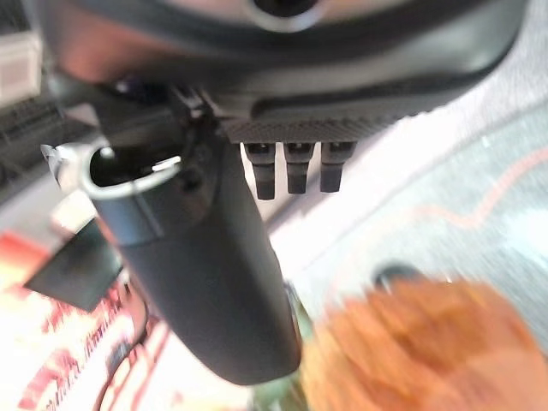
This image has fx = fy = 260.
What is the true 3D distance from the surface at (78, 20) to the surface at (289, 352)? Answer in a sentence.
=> Going straight from the surface at (78, 20) to the surface at (289, 352) covers 0.108 metres.
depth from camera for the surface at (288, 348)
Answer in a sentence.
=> The surface at (288, 348) lies at roughly 0.096 metres from the camera.
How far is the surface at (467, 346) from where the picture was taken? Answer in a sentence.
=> The depth at the surface at (467, 346) is 0.101 metres.
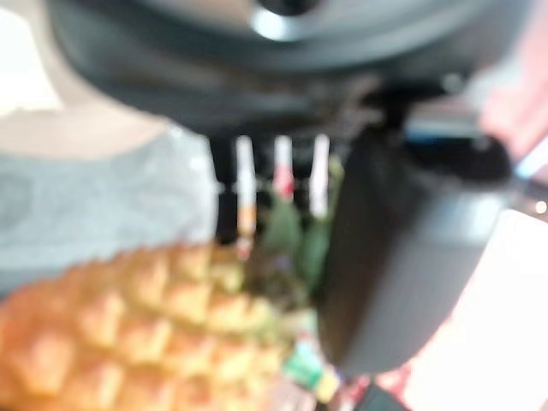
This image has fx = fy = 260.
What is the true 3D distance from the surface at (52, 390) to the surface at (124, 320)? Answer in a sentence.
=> Going straight from the surface at (52, 390) to the surface at (124, 320) covers 0.021 metres.
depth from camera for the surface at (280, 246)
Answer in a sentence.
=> The surface at (280, 246) lies at roughly 0.100 metres from the camera.
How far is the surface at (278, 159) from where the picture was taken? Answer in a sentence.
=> The depth at the surface at (278, 159) is 0.143 metres.
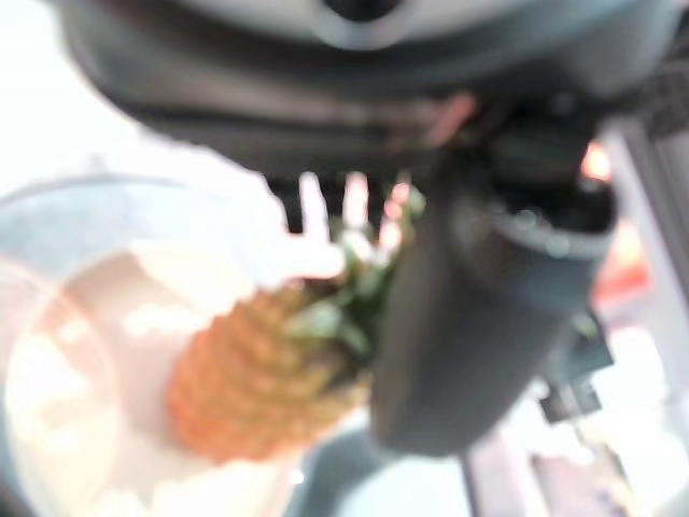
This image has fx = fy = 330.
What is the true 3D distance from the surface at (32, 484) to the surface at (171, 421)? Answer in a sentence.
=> Going straight from the surface at (32, 484) to the surface at (171, 421) covers 0.054 metres.
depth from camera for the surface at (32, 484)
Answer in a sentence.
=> The surface at (32, 484) lies at roughly 0.131 metres from the camera.
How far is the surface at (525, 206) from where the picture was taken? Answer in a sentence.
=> The depth at the surface at (525, 206) is 0.057 metres.
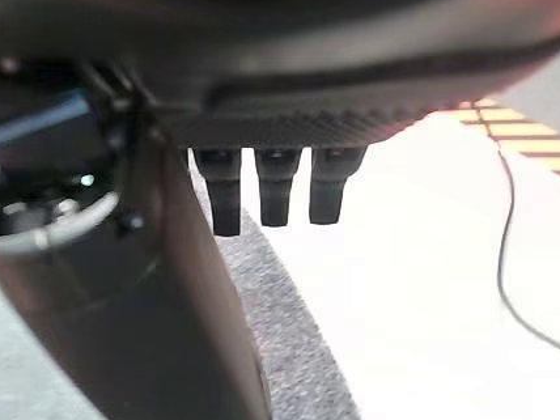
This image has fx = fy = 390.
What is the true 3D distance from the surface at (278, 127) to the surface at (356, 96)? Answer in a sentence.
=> Going straight from the surface at (278, 127) to the surface at (356, 96) covers 0.014 metres.
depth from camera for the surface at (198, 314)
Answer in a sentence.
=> The surface at (198, 314) lies at roughly 0.061 metres from the camera.
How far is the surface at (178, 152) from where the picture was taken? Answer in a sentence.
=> The depth at the surface at (178, 152) is 0.070 metres.
